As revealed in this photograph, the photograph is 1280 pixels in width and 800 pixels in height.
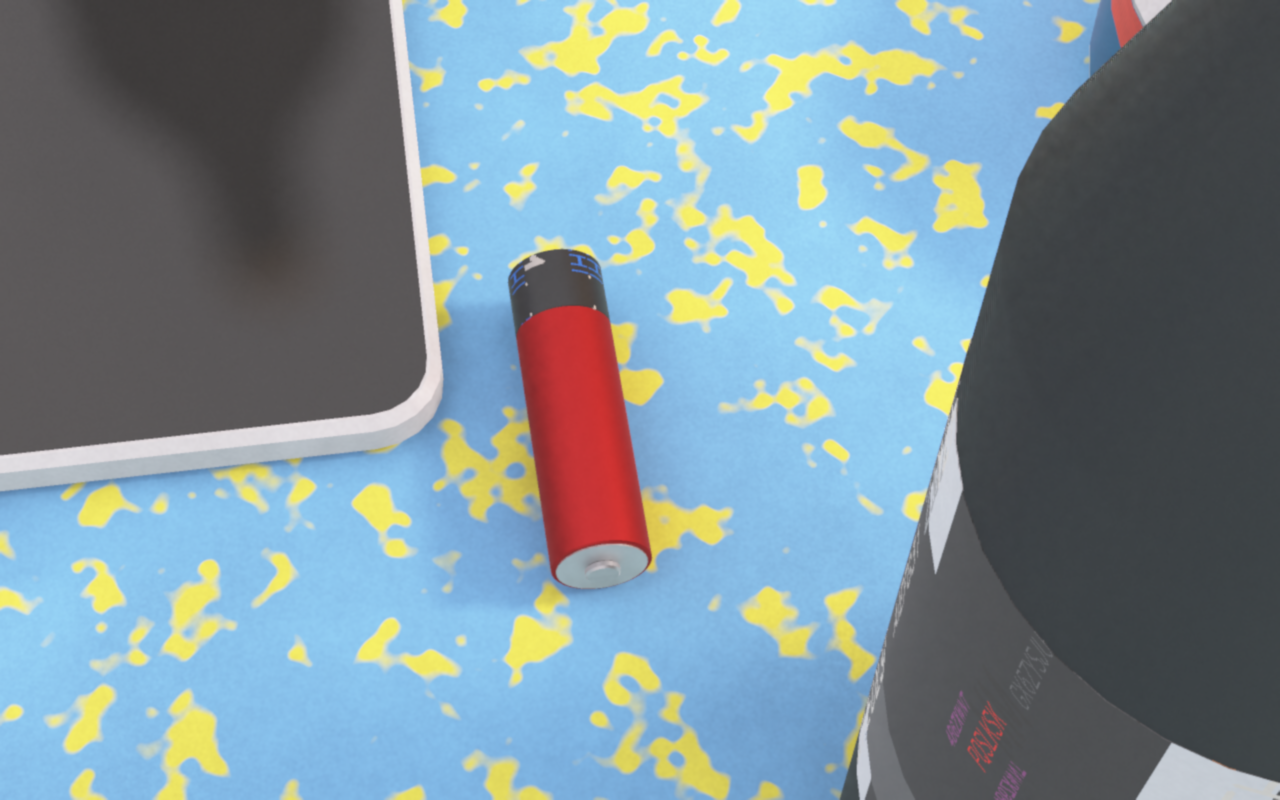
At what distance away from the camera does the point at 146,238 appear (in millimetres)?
314

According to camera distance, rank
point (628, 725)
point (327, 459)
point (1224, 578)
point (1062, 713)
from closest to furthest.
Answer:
point (1224, 578) < point (1062, 713) < point (628, 725) < point (327, 459)

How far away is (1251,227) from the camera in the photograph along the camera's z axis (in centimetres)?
12.9

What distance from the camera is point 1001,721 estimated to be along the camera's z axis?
0.589ft

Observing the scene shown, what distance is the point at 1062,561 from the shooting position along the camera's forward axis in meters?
0.155

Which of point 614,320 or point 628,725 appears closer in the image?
point 628,725

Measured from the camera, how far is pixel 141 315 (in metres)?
0.307

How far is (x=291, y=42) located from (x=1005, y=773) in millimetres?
197

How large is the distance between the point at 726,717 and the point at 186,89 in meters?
0.133

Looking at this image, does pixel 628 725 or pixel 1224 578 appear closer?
pixel 1224 578

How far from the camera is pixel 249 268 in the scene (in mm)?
311

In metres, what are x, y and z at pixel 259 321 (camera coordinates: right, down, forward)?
(-0.056, -0.012, 0.306)

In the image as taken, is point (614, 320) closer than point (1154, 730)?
No

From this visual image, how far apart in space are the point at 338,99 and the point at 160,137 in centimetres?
2.8

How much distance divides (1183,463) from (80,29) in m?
0.243

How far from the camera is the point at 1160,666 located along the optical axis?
0.502 feet

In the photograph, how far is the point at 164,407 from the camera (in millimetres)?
298

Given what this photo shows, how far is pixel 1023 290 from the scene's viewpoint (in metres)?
0.151

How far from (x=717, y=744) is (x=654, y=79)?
0.386 ft

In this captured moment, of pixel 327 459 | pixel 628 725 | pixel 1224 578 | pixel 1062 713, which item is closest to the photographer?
pixel 1224 578

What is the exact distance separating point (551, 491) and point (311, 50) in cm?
9.2

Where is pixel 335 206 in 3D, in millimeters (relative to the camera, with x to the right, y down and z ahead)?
(-47, -30, 318)

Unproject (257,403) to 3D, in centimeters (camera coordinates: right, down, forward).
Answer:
(-5.5, 0.1, 29.9)
